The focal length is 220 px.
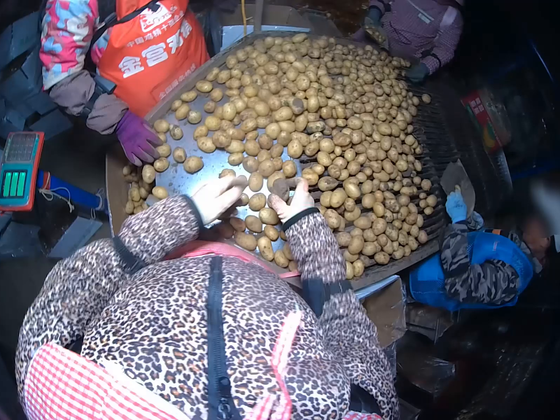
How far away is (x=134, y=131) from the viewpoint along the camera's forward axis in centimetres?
41.4

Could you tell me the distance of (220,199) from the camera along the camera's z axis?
1.155 feet

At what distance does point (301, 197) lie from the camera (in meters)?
0.41

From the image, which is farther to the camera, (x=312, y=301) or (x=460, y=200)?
(x=460, y=200)

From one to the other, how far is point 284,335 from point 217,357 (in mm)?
60

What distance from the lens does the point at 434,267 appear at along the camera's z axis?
0.68m

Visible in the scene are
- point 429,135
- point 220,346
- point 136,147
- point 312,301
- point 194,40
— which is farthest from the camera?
point 429,135

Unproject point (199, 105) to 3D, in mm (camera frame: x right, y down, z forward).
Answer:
(-254, -340, 602)

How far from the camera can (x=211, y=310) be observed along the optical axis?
187 mm

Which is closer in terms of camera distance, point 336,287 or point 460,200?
point 336,287

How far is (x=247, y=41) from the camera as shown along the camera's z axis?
2.075 ft

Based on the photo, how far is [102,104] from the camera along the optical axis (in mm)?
327

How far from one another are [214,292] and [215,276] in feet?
0.07

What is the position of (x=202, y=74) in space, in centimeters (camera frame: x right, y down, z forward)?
(-24.8, -45.1, 57.7)

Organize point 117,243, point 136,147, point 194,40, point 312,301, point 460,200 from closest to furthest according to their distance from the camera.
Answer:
point 117,243, point 312,301, point 136,147, point 194,40, point 460,200

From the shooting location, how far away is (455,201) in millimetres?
574

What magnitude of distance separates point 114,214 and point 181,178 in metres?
0.29

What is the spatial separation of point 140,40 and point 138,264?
20.65 inches

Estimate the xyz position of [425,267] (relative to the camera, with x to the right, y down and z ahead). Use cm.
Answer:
(60.5, 23.0, 71.7)

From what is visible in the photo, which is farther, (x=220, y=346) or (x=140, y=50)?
(x=140, y=50)

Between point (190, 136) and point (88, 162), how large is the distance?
84.2cm

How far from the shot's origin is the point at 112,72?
362 mm

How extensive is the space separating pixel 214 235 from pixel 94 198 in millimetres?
657
